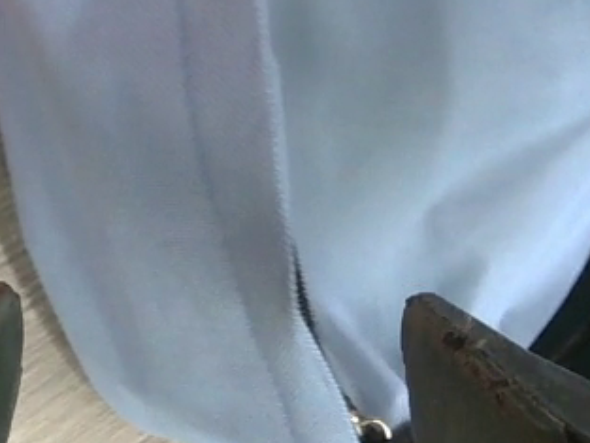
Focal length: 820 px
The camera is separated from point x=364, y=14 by 9.5 in.
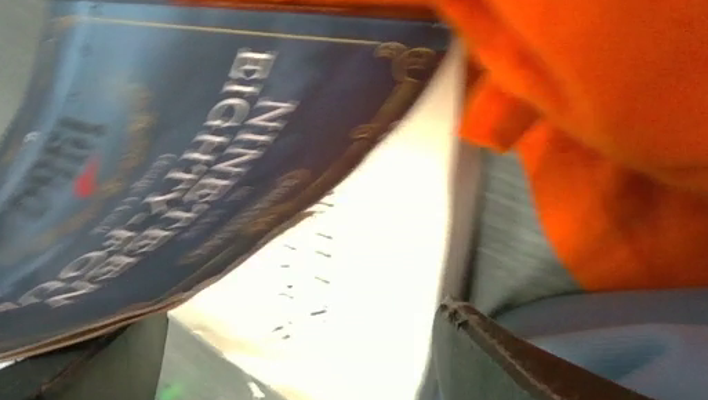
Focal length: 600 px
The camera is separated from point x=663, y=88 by 4.4 in.
